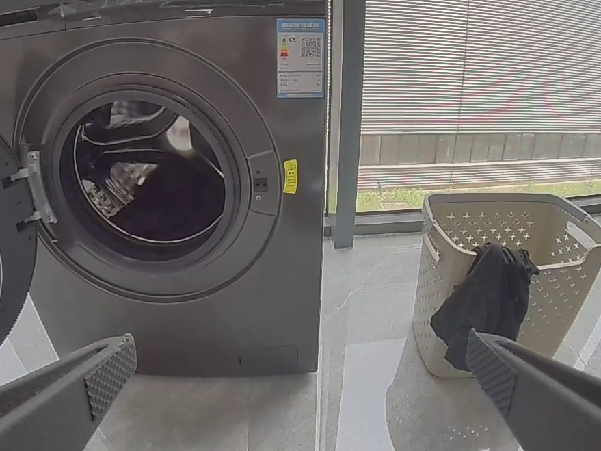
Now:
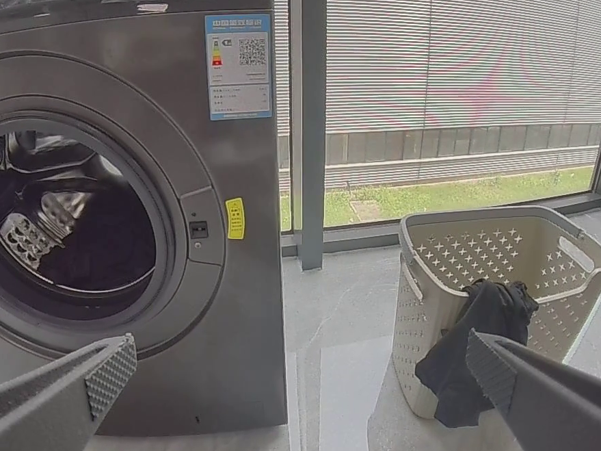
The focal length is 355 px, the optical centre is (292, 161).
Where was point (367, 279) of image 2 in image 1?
[393, 259]
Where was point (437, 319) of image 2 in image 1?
[450, 278]
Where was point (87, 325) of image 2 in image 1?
[155, 267]
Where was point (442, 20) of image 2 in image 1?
[478, 24]
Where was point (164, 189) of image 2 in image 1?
[235, 151]
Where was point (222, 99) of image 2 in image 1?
[287, 82]
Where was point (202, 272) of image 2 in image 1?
[259, 221]
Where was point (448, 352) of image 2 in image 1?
[459, 303]
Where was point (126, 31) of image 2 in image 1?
[214, 27]
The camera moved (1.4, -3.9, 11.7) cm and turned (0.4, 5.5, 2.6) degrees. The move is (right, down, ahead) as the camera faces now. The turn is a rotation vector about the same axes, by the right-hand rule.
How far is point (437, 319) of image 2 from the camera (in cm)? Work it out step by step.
Match in image 1: (450, 278)
Lens distortion: too large to triangulate
Depth by eye ≈ 50.0 cm
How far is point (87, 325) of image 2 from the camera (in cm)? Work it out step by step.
Match in image 1: (155, 267)
Lens distortion: too large to triangulate
Depth by eye ≈ 45.0 cm
